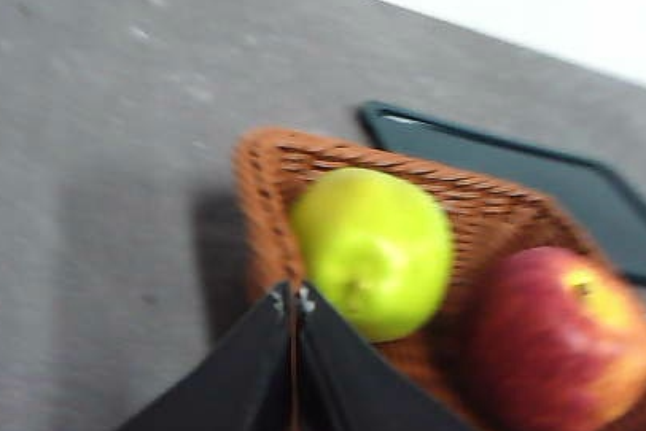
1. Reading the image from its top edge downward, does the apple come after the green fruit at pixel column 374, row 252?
yes
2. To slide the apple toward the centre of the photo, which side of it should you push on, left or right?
right
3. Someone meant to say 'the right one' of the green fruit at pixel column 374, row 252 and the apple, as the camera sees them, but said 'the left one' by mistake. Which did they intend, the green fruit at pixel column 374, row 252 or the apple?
the apple
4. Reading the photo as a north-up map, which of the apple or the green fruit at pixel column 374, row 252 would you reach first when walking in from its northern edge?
the green fruit
